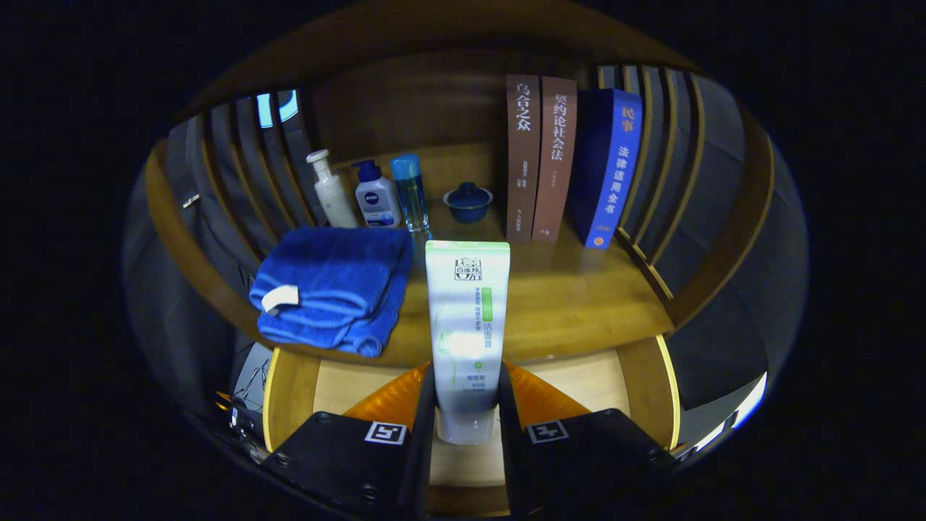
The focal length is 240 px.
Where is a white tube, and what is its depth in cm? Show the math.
Position in the image: (466, 318)
Edge pixels: (432, 342), (503, 342)
Span in the image = 503 - 432 = 71 px
True span ≈ 3.6 cm
Depth = focal length × true span / span in the image = 240 × 3.6 / 71 = 12.2 cm
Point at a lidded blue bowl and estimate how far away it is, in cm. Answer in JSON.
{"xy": [468, 201], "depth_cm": 31.0}
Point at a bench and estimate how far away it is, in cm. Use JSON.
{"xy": [579, 304], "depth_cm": 21.6}
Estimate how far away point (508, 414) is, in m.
0.08
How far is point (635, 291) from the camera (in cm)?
21.9
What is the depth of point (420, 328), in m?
0.21
